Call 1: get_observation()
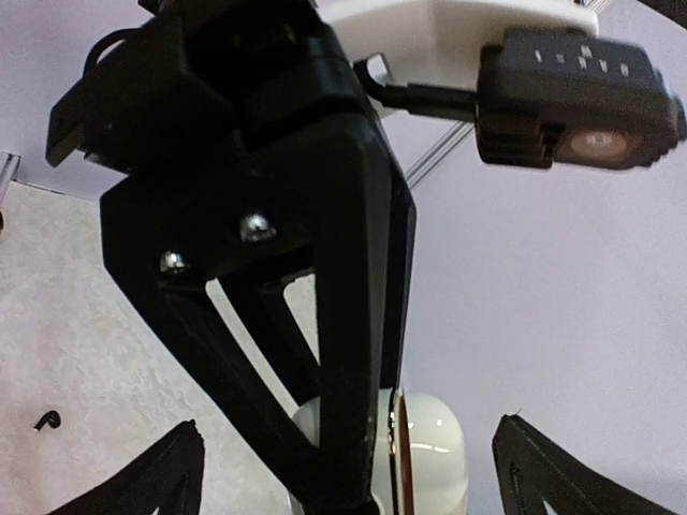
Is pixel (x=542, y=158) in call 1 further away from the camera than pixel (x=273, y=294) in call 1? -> no
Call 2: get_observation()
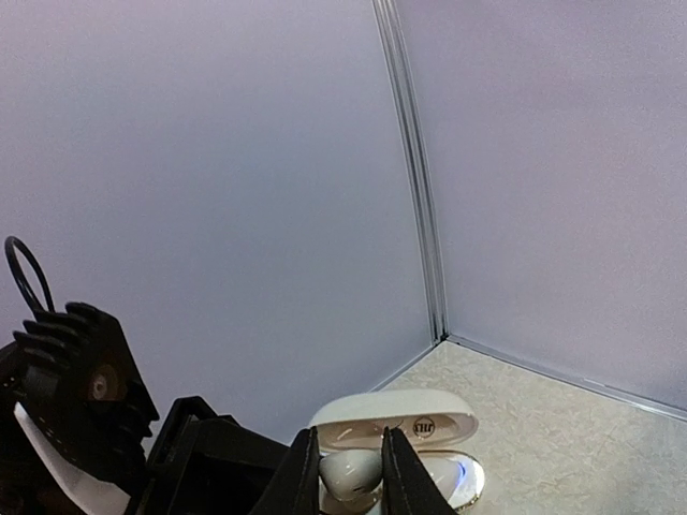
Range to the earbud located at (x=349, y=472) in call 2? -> 89 mm
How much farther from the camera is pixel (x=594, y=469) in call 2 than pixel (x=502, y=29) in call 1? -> 311 mm
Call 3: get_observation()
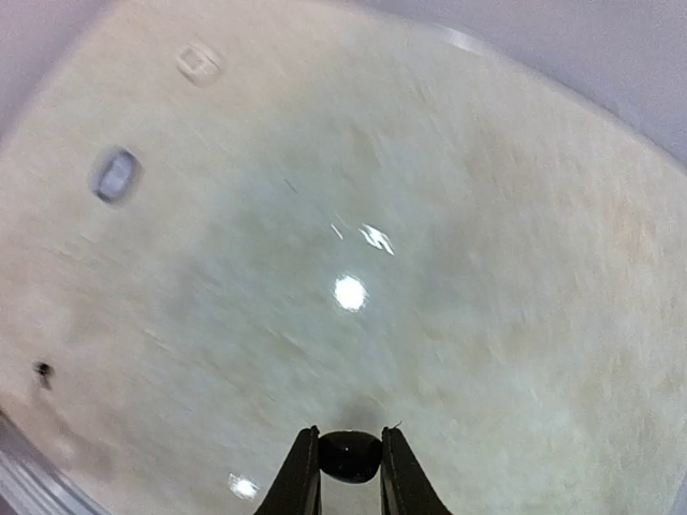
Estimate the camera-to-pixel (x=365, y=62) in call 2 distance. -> 635 mm
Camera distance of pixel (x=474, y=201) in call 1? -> 707 mm
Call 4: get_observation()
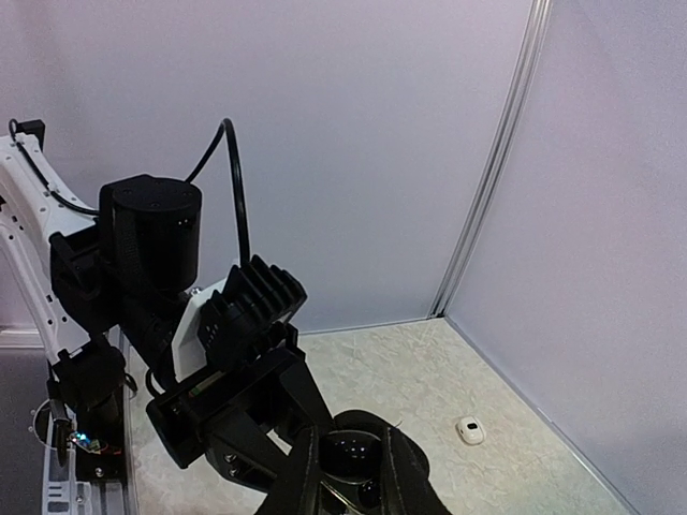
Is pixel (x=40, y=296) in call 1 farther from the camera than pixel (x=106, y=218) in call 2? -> no
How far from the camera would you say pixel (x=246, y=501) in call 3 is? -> 283 mm
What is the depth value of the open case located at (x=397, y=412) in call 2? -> 105 mm
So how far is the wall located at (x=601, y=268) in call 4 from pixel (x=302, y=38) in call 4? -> 644 mm
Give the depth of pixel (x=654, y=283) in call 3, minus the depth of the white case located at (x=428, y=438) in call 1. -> 251 mm
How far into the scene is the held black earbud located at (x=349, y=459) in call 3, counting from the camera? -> 84 mm
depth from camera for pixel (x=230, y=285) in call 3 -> 338 mm
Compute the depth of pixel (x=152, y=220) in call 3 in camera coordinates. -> 358 mm
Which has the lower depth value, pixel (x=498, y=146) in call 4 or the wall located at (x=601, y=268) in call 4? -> the wall located at (x=601, y=268) in call 4
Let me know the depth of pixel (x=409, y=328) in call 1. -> 758 mm
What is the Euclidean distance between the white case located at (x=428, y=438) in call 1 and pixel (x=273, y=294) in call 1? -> 65 mm
